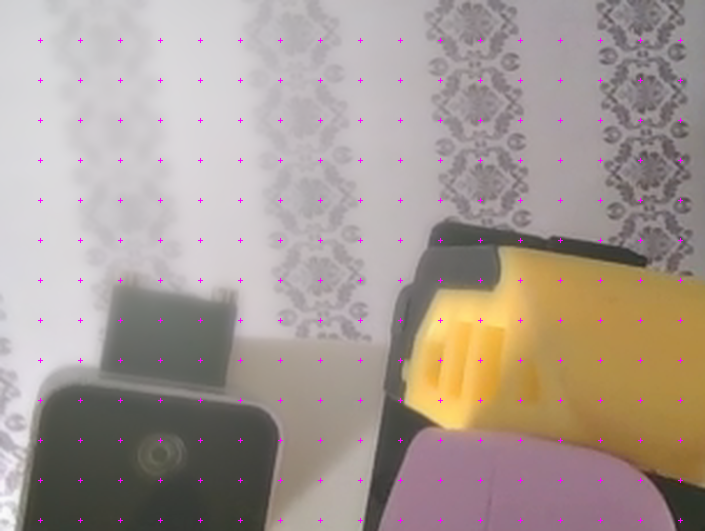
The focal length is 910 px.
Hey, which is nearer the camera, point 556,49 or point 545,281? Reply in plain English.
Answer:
point 545,281
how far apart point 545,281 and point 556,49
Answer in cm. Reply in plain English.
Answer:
approx 63.7 cm
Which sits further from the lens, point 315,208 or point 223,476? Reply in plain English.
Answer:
The farther one is point 315,208.
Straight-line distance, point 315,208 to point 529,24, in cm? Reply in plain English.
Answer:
About 21.6 cm, straight-line.
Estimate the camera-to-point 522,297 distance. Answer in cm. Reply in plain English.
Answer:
Roughly 10.8 cm from the viewpoint.
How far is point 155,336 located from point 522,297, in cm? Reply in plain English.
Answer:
8.6 cm
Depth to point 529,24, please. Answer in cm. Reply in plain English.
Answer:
The camera is 70.5 cm from point 529,24.
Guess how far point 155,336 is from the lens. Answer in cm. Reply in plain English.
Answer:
That's 17.2 cm.
